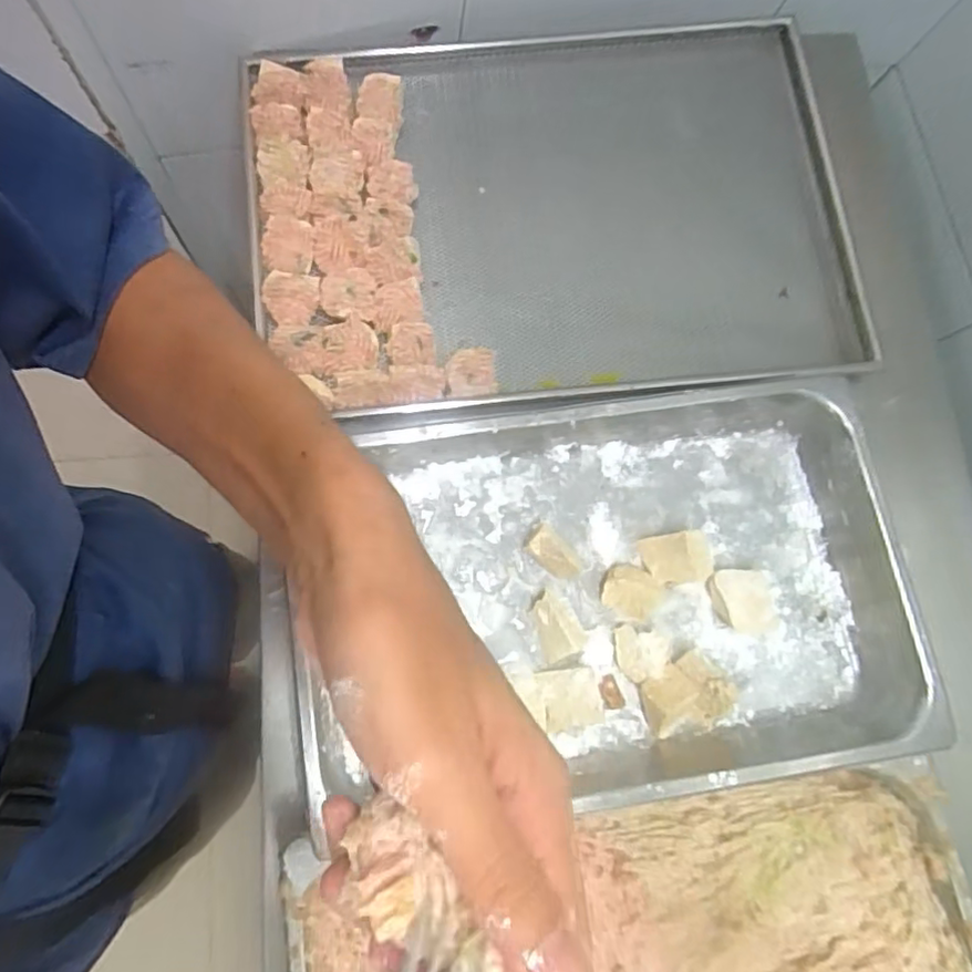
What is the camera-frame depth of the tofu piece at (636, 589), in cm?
60.2
